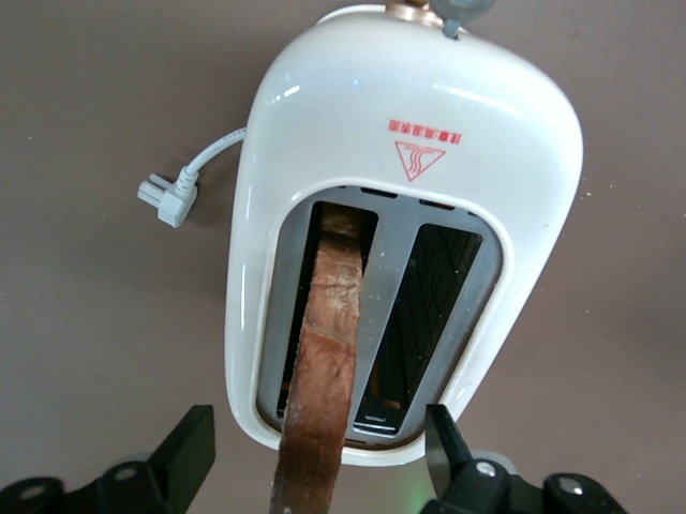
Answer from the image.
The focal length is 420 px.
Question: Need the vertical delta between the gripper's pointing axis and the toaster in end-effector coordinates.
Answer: up: 11.0 cm

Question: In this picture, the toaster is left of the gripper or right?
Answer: right

